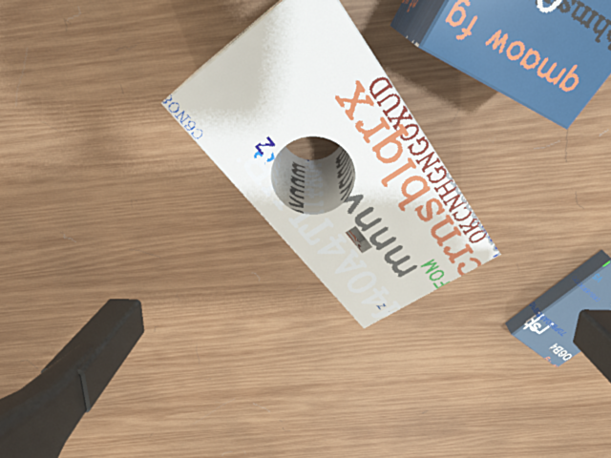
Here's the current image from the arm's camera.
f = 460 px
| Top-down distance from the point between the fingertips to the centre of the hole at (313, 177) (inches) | 0.9 inches |
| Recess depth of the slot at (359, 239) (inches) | 0.3 inches |
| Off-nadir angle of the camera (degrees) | 30 degrees |
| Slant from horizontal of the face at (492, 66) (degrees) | 0 degrees |
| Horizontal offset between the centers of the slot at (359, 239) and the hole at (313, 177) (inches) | 1.1 inches |
